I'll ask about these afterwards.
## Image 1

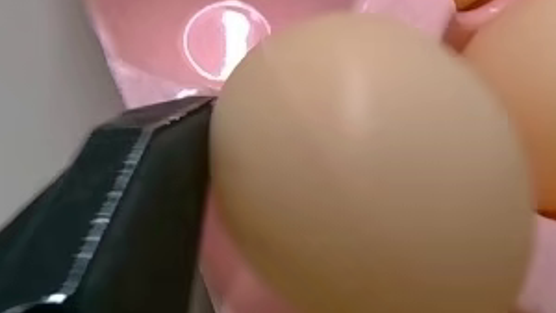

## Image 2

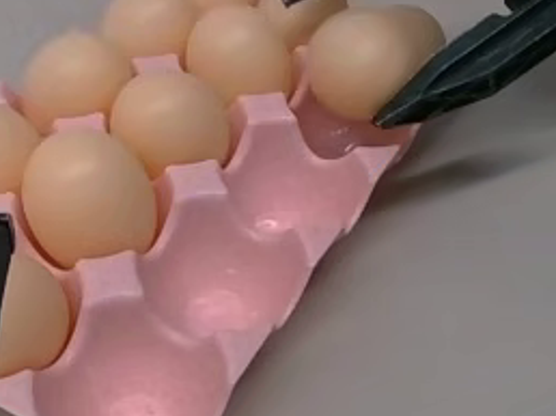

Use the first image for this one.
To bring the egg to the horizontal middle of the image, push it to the left.
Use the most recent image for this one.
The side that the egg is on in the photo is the left.
